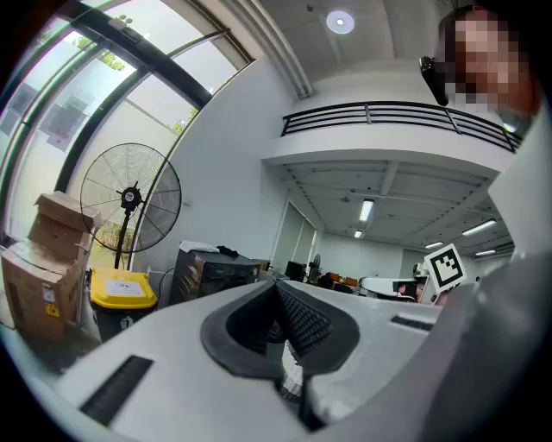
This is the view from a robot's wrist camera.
> Guess how far the machine located at [212, 271] is from the lens. Measure in m.
about 0.75 m
> For this image, determine the depth of point [341, 176]. Measure in m.
about 2.27 m
> Taking 3.2 m as the threshold, is point [247, 233] beyond it from the camera? Reply YES or NO.
NO
> between point [265, 100] and point [341, 205] which is further from camera
point [341, 205]
> Q: distance between point [265, 100] and the machine located at [212, 271]? Measure in m.
about 2.70 m
